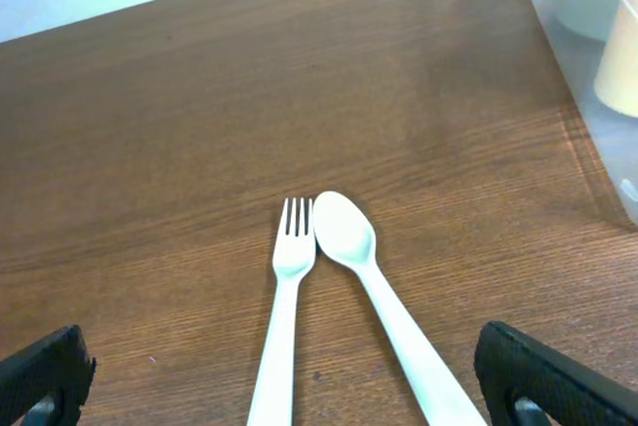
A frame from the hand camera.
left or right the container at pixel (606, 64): right
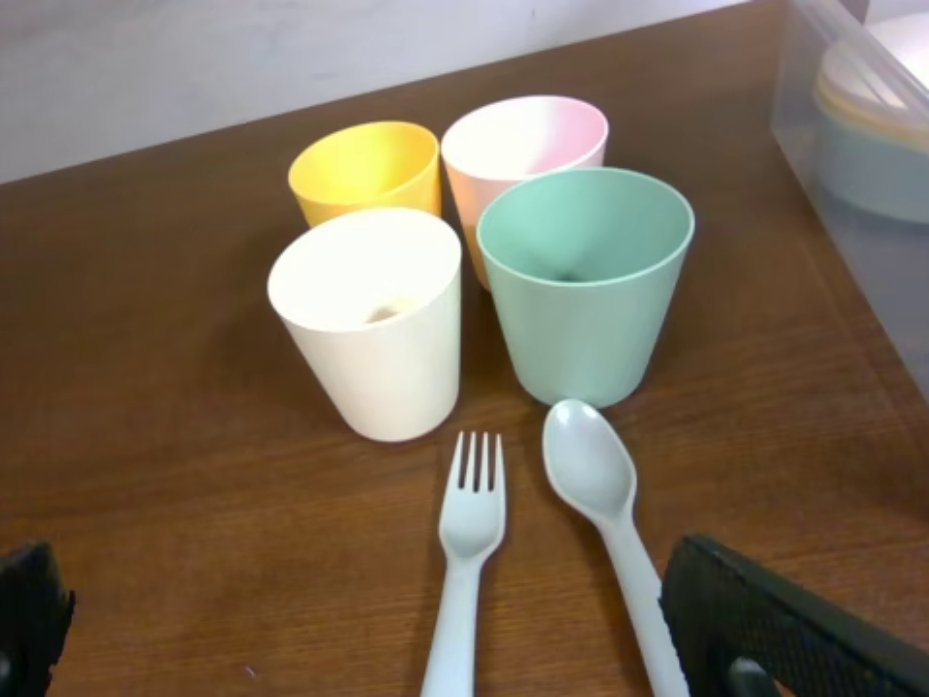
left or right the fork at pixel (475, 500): right
